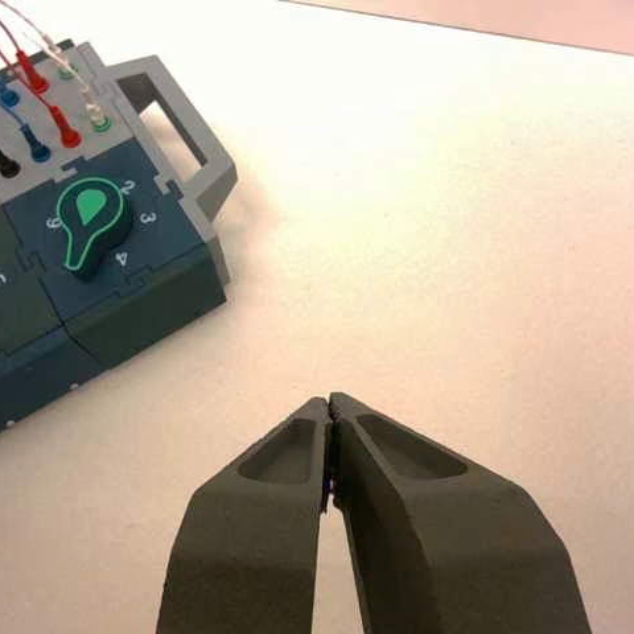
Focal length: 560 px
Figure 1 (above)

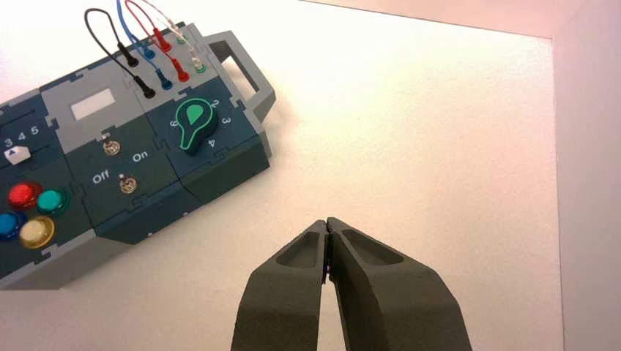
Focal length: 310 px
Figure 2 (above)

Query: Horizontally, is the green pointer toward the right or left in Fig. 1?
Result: left
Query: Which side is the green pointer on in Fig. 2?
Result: left
